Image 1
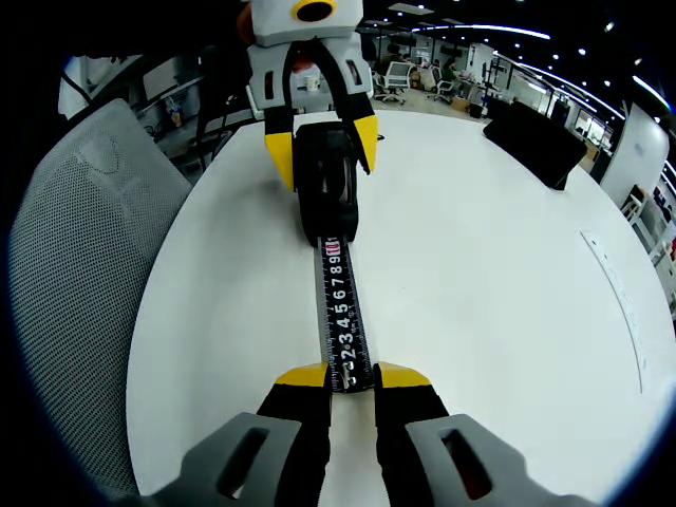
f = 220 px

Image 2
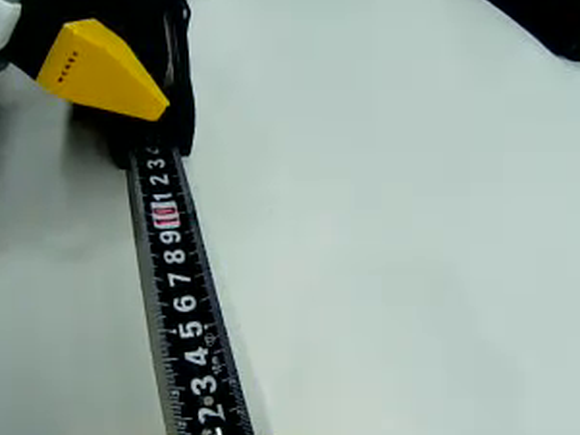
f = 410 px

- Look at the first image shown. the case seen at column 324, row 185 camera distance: 15 cm
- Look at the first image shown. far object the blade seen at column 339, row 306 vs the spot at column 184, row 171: the spot at column 184, row 171
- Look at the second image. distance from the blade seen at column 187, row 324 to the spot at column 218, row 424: 3 cm
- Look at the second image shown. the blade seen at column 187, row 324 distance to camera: 13 cm
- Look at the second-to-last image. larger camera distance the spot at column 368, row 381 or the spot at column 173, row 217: the spot at column 173, row 217
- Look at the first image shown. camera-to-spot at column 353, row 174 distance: 15 cm
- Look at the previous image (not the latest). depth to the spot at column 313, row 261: 18 cm
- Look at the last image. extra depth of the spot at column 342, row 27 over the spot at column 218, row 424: 18 cm
